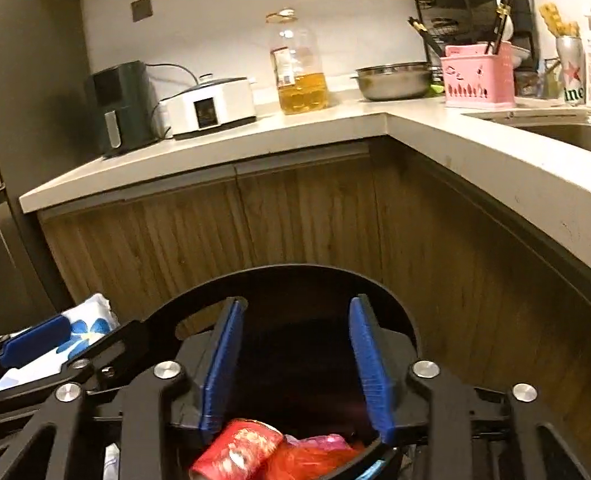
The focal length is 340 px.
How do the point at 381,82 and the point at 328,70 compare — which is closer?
the point at 381,82

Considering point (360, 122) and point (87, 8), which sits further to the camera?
point (87, 8)

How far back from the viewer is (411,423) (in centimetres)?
6.9

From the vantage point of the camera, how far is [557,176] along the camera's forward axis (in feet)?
0.582

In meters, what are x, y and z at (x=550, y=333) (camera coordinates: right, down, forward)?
(0.232, 0.089, 0.238)

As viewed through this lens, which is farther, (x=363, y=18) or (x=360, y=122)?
(x=363, y=18)

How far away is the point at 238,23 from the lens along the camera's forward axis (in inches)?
41.02

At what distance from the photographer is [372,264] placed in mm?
820

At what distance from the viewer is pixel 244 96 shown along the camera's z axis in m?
0.929

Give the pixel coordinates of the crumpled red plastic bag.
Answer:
(306, 465)

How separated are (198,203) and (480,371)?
2.139 feet

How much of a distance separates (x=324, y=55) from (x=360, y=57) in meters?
0.130

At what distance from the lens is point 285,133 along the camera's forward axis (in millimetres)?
672

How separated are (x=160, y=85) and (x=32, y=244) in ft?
2.440

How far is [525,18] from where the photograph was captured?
661 millimetres

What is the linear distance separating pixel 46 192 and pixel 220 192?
0.493 metres

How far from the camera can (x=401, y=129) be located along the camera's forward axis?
0.550m

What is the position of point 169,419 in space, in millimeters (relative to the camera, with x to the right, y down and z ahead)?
(-30, 43, 69)

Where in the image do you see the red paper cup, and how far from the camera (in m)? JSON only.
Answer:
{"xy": [237, 453], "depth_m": 0.258}
